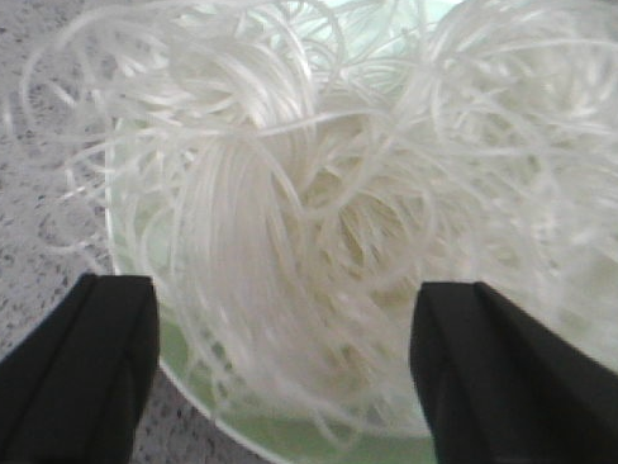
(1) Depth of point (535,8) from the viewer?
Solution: It's 16.9 cm away.
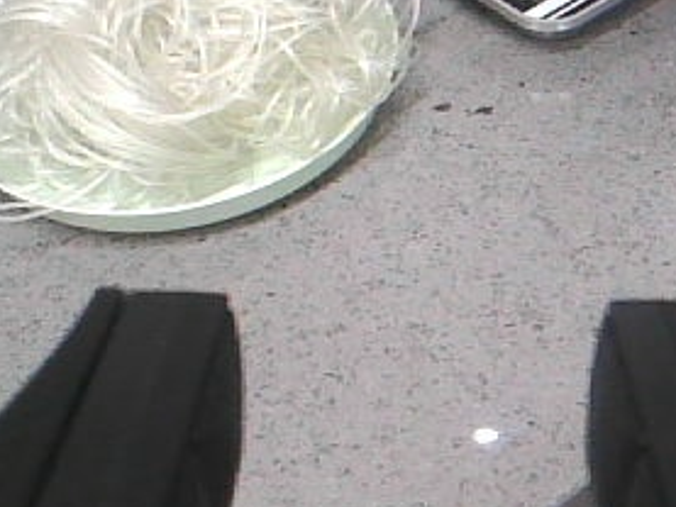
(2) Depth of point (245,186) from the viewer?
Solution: It's 43.9 cm away.
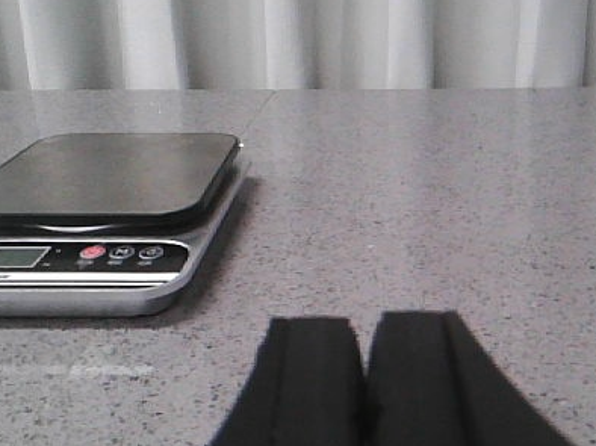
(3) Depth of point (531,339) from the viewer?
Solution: It's 32.8 cm away.
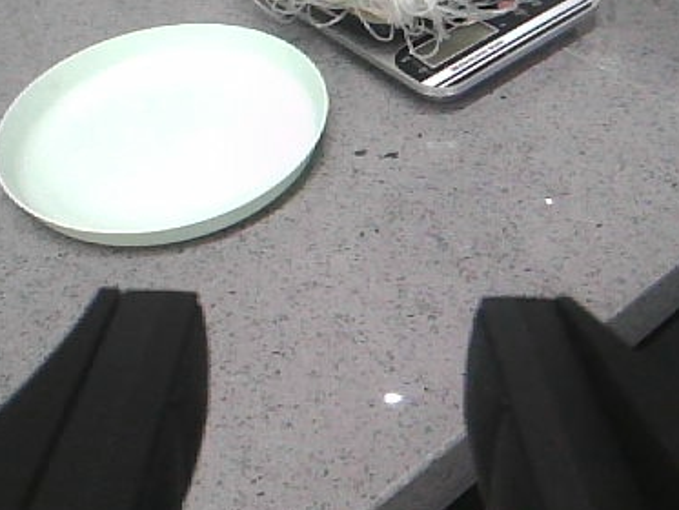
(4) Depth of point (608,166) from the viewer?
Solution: It's 46.2 cm away.
